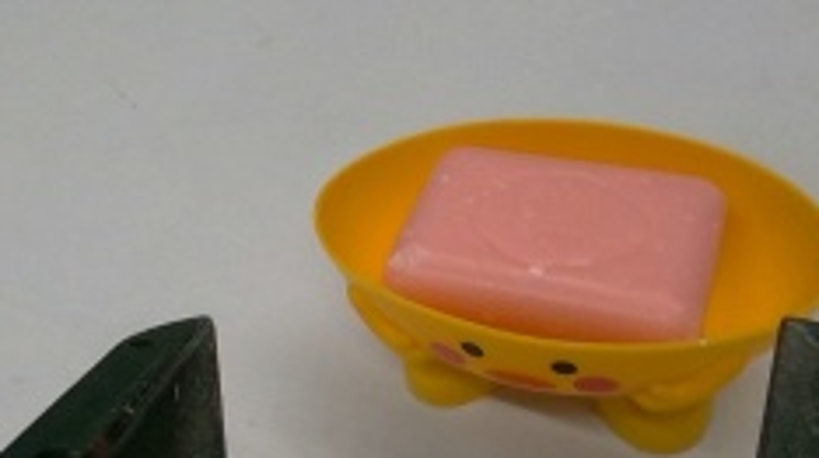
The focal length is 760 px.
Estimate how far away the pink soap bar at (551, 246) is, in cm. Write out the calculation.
Real size ≈ 7.3 cm
Edge pixels: (406, 226), (711, 269)
Size in the image = √((711 - 406)² + (269 - 226)²) = 308 px
Distance = focal length · real size / size in the image = 760 · 7.3 / 308 = 18.0 cm
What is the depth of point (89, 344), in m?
0.261
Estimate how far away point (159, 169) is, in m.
0.317
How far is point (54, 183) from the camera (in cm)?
32.3
